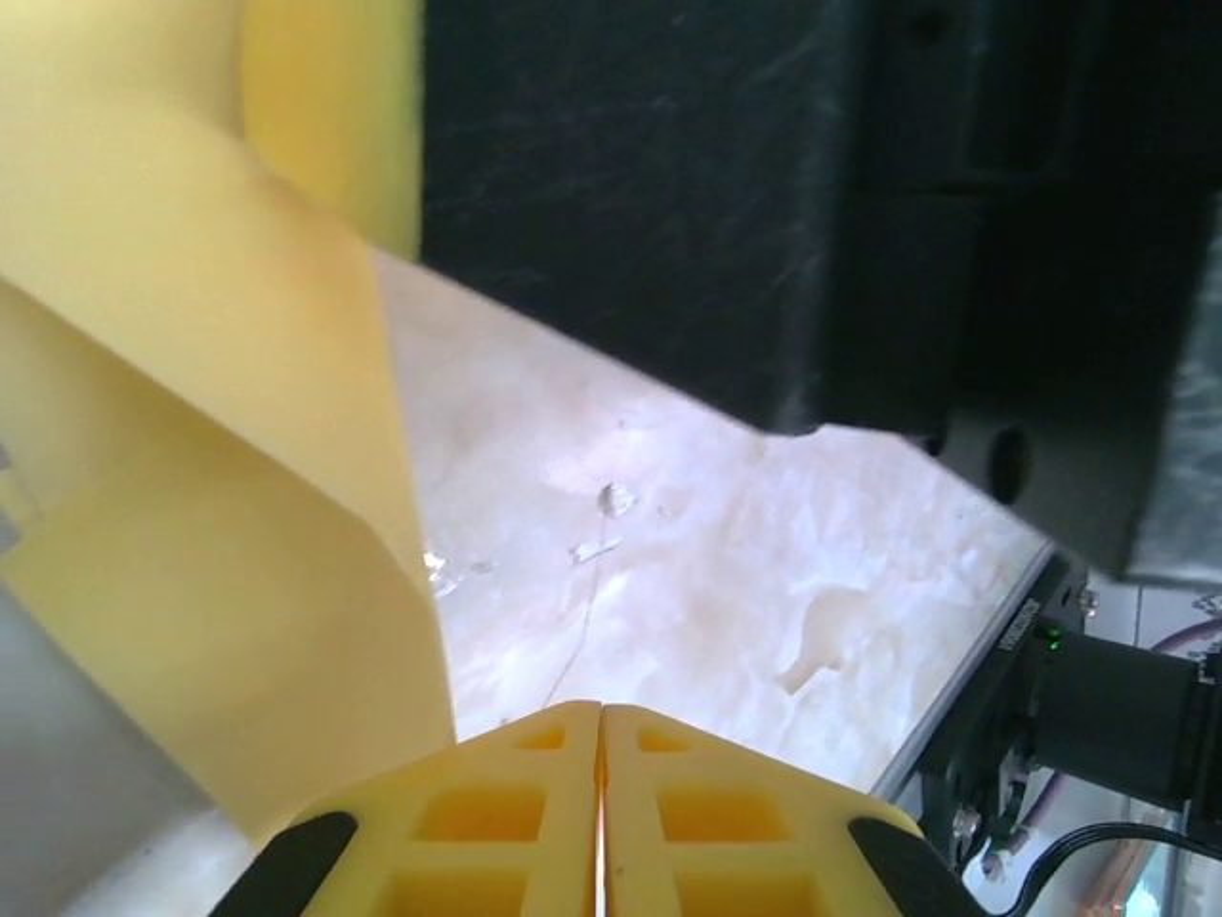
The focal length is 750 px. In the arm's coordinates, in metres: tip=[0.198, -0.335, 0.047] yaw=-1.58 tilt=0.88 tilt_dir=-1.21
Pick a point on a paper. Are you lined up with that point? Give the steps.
Paper: pixel (212, 537)
Spot straight below the gripper: (442, 660)
Offset right in the image ≈ -0.031 m
Offset up in the image ≈ 0.026 m
Image right, in the arm's axes = (cos(yaw), sin(yaw)) = (cos(-1.58), sin(-1.58)) = (-0.009, -1.000)
Image up, in the arm's axes = (-sin(yaw), cos(yaw)) = (1.000, -0.009)
Move = offset right × image right + offset up × image up = -0.031 × (-0.009, -1.000) + 0.026 × (1.000, -0.009) = (0.026, 0.031) m
New position = tip + move = (0.198, -0.335) + (0.026, 0.031) = (0.224, -0.304) m
Distance to move = √(0.026² + 0.031²) = 0.040 m
Lined up (within 0.02 m)? 0.040 ≥ 0.02, so no
